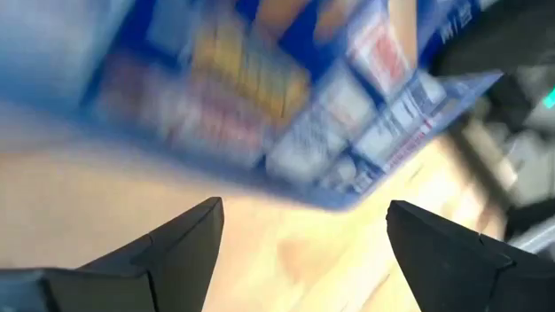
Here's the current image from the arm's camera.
farther target (the spot at (116, 178), the spot at (457, 264)):
the spot at (116, 178)
lens-to-spot at (84, 224) distance:
16.8 cm
depth to the spot at (47, 175):
16.9 cm
extra depth of the spot at (284, 214) over the spot at (100, 179):
6.5 cm
the spot at (285, 262) depth from viewpoint:
22.9 cm
direct distance the spot at (84, 224)–the spot at (116, 178):
3.4 cm
the spot at (100, 179) to the spot at (284, 214) dist:
14.0 cm
